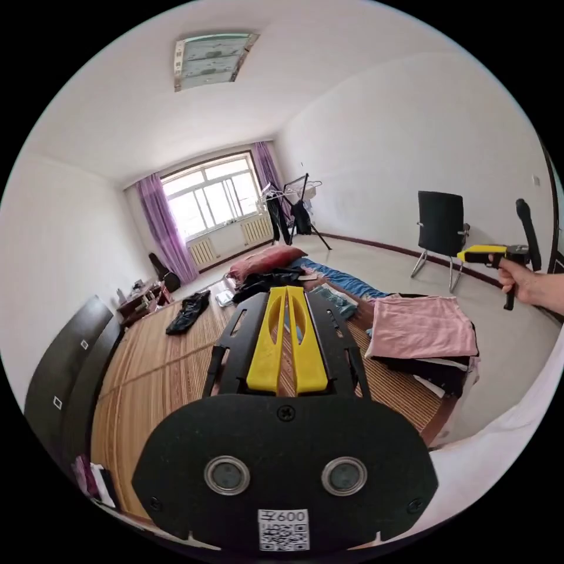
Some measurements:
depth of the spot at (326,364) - 6.9 centimeters
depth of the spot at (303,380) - 6.4 centimeters
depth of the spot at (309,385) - 6.2 centimeters
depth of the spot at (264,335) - 8.4 centimeters
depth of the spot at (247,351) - 7.5 centimeters
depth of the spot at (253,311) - 9.9 centimeters
